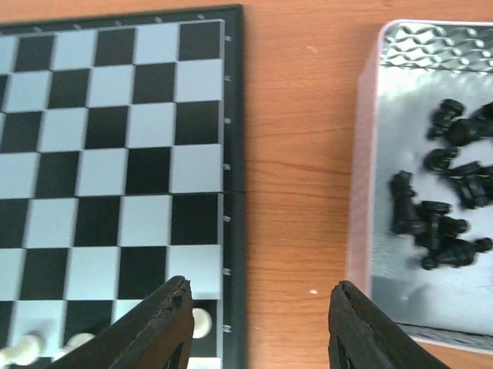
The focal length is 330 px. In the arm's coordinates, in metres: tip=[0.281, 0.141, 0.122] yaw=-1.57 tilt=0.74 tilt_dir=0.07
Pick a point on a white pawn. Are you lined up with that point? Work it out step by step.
White pawn: pixel (202, 317)
Spot straight below the gripper: (278, 278)
Gap right in the picture ≈ -0.042 m
Gap up in the picture ≈ -0.020 m
Picture right, in the arm's axes = (cos(yaw), sin(yaw)) = (cos(-1.57), sin(-1.57)) = (0.001, -1.000)
Picture up, in the arm's axes = (-sin(yaw), cos(yaw)) = (1.000, 0.001)
Move = gap right * picture right + gap up * picture up = -0.042 * (0.001, -1.000) + (-0.020) * (1.000, 0.001) = (-0.020, 0.042) m
New position = tip + move = (0.281, 0.141) + (-0.020, 0.042) = (0.261, 0.183) m
Distance to move = sqrt((-0.020)^2 + 0.042^2) = 0.047 m
Lined up (within 0.02 m)? 0.047 >= 0.02, so no
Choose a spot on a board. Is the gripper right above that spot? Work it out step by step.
Board: pixel (120, 165)
Spot straight below the gripper: (278, 278)
Gap right in the picture ≈ -0.101 m
Gap up in the picture ≈ 0.072 m
Picture right, in the arm's axes = (cos(yaw), sin(yaw)) = (cos(-1.57), sin(-1.57)) = (0.001, -1.000)
Picture up, in the arm's axes = (-sin(yaw), cos(yaw)) = (1.000, 0.001)
Move = gap right * picture right + gap up * picture up = -0.101 * (0.001, -1.000) + 0.072 * (1.000, 0.001) = (0.072, 0.101) m
New position = tip + move = (0.281, 0.141) + (0.072, 0.101) = (0.353, 0.242) m
Distance to move = sqrt(0.072^2 + 0.101^2) = 0.124 m
Lined up (within 0.02 m)? 0.124 >= 0.02, so no
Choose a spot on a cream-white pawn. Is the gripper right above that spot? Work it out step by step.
Cream-white pawn: pixel (28, 349)
Spot straight below the gripper: (278, 278)
Gap right in the picture ≈ -0.140 m
Gap up in the picture ≈ -0.038 m
Picture right, in the arm's axes = (cos(yaw), sin(yaw)) = (cos(-1.57), sin(-1.57)) = (0.001, -1.000)
Picture up, in the arm's axes = (-sin(yaw), cos(yaw)) = (1.000, 0.001)
Move = gap right * picture right + gap up * picture up = -0.140 * (0.001, -1.000) + (-0.038) * (1.000, 0.001) = (-0.038, 0.140) m
New position = tip + move = (0.281, 0.141) + (-0.038, 0.140) = (0.243, 0.281) m
Distance to move = sqrt((-0.038)^2 + 0.140^2) = 0.145 m
Lined up (within 0.02 m)? 0.145 >= 0.02, so no
